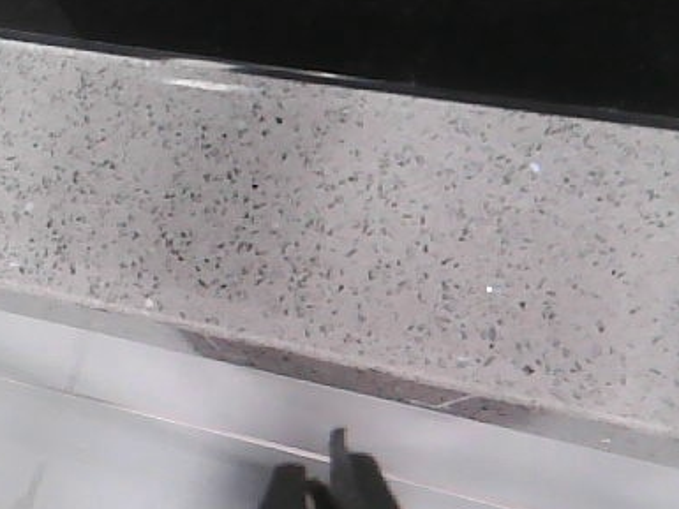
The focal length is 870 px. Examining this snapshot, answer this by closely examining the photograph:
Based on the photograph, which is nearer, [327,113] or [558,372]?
[558,372]

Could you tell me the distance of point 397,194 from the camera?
25.9cm

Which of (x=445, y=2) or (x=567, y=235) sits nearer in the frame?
(x=567, y=235)

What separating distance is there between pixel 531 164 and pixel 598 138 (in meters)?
0.020

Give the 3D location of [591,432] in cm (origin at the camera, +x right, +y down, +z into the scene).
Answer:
(6.9, 4.9, 23.9)

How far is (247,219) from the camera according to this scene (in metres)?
0.264

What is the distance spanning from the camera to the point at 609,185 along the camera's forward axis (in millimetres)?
249

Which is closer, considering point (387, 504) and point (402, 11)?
point (387, 504)

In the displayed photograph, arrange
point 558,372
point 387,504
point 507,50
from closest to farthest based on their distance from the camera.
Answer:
point 387,504 → point 558,372 → point 507,50

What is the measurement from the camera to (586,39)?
0.857 ft

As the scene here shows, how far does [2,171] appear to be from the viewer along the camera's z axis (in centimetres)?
28.4

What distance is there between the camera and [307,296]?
0.824ft

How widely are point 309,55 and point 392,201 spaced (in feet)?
0.185

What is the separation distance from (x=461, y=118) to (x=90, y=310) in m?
0.127

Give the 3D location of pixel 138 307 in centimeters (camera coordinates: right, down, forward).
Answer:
(-6.0, 1.6, 25.8)

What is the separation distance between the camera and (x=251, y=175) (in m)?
0.269

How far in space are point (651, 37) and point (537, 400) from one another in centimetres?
11.1

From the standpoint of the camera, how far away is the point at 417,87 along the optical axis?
267 millimetres

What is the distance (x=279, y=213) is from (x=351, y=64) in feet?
0.172

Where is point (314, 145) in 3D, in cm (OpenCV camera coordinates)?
(-0.8, -3.4, 26.9)

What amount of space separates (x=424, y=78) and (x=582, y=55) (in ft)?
0.151

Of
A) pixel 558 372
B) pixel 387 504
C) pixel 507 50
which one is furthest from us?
pixel 507 50

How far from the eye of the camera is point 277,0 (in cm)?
28.6
